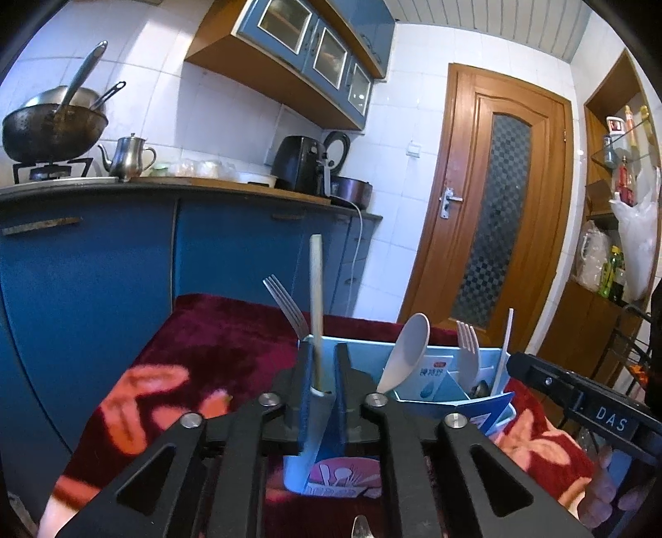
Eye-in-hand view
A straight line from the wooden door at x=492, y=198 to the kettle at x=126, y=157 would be 166 centimeters long.
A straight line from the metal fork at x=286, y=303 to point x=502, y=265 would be 145 centimeters long.
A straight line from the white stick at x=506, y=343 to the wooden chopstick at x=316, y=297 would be 19 centimeters long.
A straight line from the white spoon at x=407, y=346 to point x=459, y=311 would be 140 centimeters long.
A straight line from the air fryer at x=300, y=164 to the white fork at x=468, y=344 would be 104 centimeters long.
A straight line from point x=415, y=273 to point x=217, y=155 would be 121 centimeters long.
